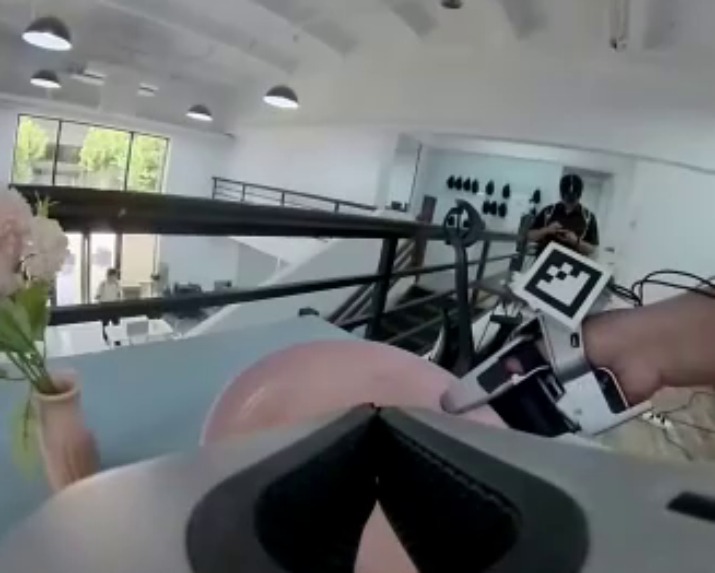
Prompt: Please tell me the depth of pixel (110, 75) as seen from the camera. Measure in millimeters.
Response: About 4156 mm.

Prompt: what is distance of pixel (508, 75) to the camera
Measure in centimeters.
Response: About 350 cm.

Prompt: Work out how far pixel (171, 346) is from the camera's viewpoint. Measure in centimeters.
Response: About 58 cm.

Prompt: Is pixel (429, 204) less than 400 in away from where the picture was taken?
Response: Yes.

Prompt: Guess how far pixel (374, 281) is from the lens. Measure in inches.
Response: About 52 in.

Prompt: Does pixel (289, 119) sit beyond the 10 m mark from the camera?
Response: No.

